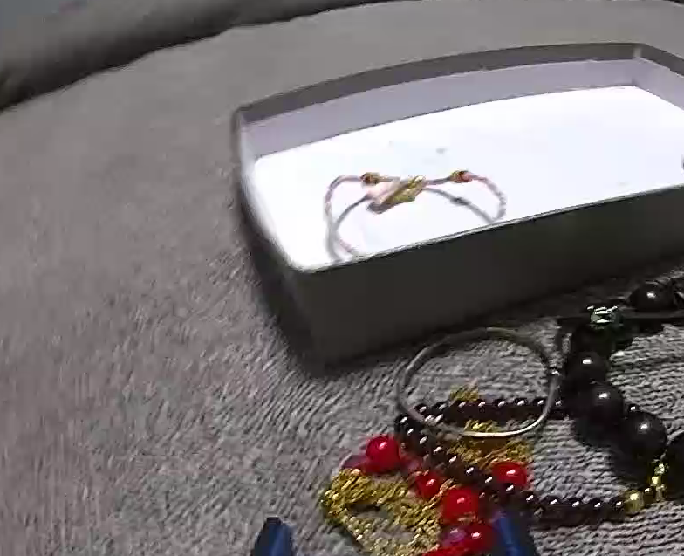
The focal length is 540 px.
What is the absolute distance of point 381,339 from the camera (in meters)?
0.16

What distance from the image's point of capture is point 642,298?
15.8 cm

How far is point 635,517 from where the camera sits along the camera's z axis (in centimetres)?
10.5

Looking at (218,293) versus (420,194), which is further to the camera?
(420,194)

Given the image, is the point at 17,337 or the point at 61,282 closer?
the point at 17,337

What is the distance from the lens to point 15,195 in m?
0.36

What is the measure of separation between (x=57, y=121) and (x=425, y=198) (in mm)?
481

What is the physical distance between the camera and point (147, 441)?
0.15 metres

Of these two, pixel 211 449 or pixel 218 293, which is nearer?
pixel 211 449

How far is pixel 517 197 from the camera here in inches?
9.07

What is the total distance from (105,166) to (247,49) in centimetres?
30.8

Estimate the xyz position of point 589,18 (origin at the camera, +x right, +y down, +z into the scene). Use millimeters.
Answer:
(306, -361, 599)

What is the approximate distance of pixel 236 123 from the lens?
284 mm

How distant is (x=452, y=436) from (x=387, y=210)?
0.397 ft

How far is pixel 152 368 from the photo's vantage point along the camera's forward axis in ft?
0.58

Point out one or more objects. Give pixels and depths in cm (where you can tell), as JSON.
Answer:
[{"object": "thin bangle", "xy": [477, 382]}, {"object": "grey box", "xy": [534, 256], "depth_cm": 16.0}, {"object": "pink cord bracelet", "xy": [391, 196]}]

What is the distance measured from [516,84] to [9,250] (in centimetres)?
33.3

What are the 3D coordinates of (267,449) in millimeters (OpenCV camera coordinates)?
(-21, 47, 143)
